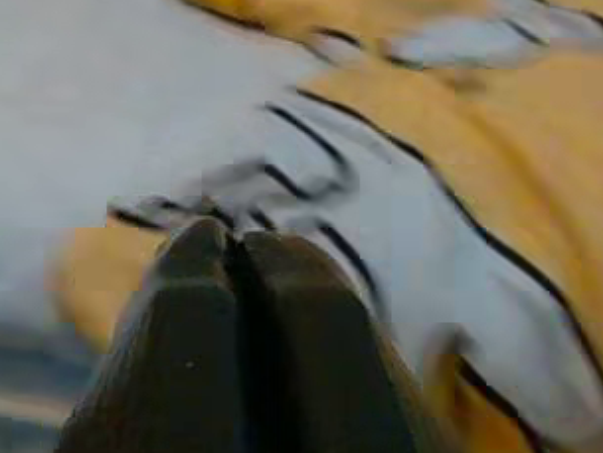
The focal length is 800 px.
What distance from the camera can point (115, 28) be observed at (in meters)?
0.549

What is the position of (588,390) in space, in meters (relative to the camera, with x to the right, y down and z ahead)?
(0.118, 0.069, 0.363)

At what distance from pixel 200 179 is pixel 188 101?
94 millimetres

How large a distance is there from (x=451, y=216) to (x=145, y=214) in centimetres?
14.5

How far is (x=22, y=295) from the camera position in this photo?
1.233 feet

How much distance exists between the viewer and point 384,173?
404mm

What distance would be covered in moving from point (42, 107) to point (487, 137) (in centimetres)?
24.9

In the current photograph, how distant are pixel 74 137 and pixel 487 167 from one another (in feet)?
0.721

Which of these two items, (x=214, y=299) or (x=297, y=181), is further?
(x=297, y=181)

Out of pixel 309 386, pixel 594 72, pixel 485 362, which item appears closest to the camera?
pixel 309 386

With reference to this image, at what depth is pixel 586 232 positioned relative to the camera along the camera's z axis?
1.264 ft

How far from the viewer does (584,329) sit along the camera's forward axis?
1.205ft

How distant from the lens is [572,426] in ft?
1.186

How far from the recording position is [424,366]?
0.356m

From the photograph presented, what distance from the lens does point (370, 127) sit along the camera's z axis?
42.9 centimetres

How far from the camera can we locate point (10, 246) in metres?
0.383

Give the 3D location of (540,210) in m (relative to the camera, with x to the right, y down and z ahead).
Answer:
(0.109, -0.008, 0.396)

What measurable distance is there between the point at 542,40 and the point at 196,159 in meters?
0.243

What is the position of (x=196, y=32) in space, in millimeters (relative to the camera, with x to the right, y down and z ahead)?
(-75, -138, 559)

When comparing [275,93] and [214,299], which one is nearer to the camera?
[214,299]

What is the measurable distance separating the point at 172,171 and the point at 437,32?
21.8cm

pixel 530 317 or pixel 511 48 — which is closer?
pixel 530 317

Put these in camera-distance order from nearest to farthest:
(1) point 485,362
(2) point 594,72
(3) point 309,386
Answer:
(3) point 309,386
(1) point 485,362
(2) point 594,72
